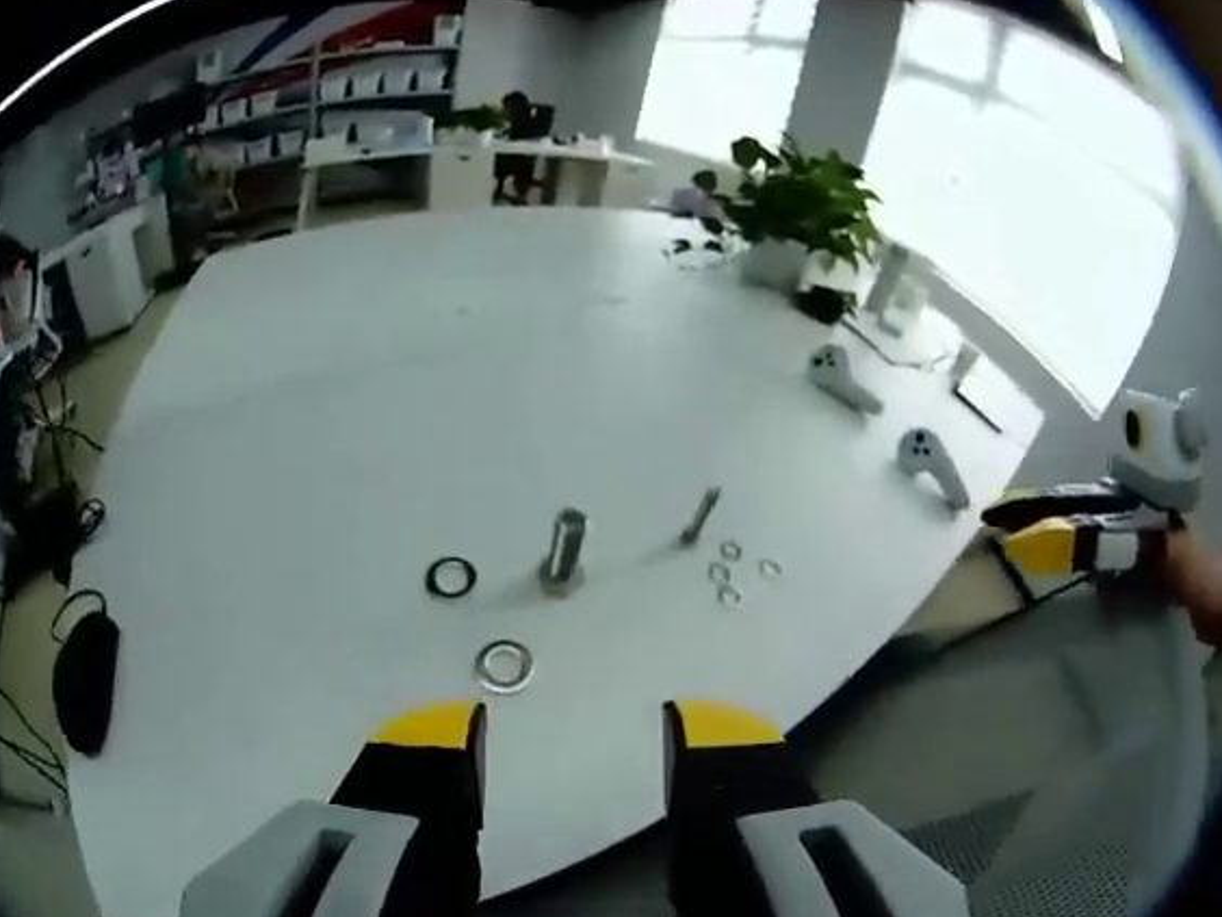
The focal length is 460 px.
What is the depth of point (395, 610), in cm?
28.4
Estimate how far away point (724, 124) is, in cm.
254.9
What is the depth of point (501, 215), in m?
0.926
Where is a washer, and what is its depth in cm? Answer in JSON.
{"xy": [505, 649], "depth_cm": 27.9}
